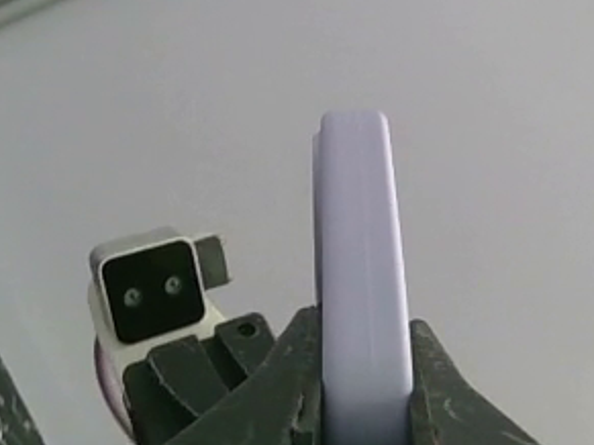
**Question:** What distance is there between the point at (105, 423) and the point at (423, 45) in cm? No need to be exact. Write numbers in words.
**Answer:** fifty-three centimetres

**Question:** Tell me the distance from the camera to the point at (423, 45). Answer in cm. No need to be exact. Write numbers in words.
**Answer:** eighty-three centimetres

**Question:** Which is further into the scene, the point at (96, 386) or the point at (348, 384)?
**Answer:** the point at (96, 386)

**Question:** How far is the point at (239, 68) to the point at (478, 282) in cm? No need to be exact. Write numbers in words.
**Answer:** thirty-four centimetres

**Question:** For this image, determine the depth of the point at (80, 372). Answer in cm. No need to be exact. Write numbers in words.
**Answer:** eighty-nine centimetres

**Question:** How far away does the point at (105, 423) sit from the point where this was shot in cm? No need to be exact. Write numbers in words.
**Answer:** eighty-nine centimetres

